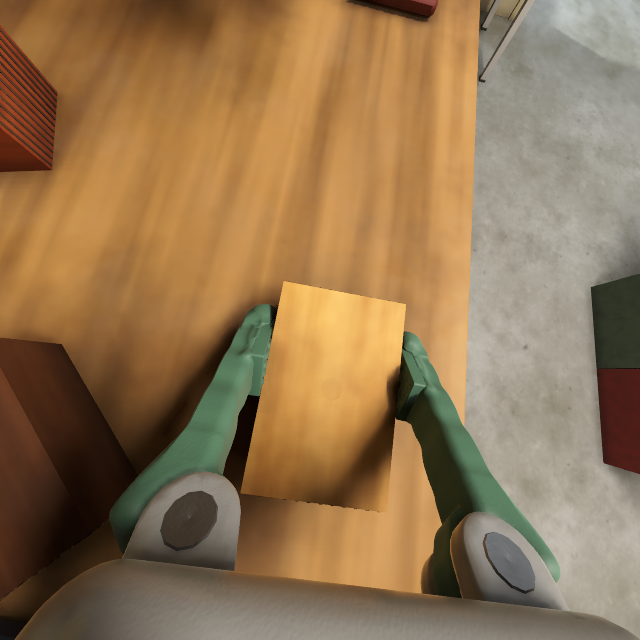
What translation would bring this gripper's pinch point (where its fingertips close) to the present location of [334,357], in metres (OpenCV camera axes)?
(0.000, 0.004, -0.023)

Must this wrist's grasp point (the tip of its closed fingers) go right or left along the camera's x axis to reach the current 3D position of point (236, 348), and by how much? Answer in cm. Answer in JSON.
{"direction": "left", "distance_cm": 4.1}

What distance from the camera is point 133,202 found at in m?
0.155

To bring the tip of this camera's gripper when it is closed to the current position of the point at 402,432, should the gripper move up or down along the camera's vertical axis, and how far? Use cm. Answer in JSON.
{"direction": "down", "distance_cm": 5.3}

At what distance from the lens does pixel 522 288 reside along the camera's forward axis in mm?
1180

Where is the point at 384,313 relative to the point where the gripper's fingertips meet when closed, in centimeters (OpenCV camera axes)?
(2.4, -1.6, -1.7)

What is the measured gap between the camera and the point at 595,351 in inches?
45.30

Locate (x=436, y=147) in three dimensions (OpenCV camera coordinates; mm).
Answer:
(88, -130, 187)

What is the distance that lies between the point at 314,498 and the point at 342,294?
8.7 centimetres

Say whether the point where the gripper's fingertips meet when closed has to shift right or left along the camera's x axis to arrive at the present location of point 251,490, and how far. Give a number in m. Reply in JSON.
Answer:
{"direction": "left", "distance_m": 0.034}

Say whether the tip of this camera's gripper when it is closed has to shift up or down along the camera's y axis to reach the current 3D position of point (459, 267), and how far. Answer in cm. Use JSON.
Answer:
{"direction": "up", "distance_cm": 4.8}

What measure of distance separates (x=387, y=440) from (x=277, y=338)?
0.065 m

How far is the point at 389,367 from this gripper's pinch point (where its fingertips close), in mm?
34

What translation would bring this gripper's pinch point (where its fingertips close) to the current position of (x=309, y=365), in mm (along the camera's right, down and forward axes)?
(-12, 8, -25)

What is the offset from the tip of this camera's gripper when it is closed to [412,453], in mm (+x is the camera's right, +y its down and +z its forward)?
(46, 64, 7)

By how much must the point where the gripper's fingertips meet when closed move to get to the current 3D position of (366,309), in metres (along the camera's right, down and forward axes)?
(0.015, -0.018, -0.017)

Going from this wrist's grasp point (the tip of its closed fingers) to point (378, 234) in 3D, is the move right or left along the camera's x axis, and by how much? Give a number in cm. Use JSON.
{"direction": "right", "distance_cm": 3.3}

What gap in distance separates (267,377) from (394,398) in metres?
0.057

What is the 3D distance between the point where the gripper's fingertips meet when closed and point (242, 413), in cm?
6.4

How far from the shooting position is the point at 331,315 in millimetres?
116
